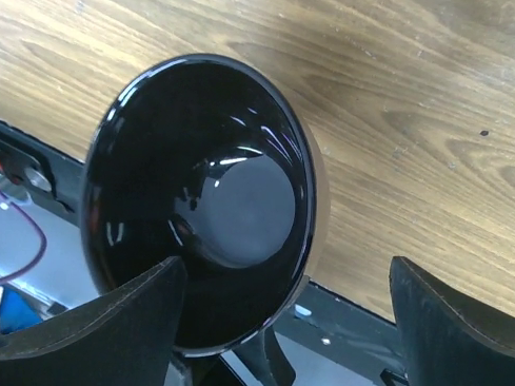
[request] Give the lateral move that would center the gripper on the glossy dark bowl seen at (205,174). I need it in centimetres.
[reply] Left 3.8cm
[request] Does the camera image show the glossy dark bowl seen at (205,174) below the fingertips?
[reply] No
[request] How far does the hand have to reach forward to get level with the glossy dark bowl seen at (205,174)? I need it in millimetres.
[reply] 53mm
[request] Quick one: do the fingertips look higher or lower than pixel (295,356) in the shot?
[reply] Higher
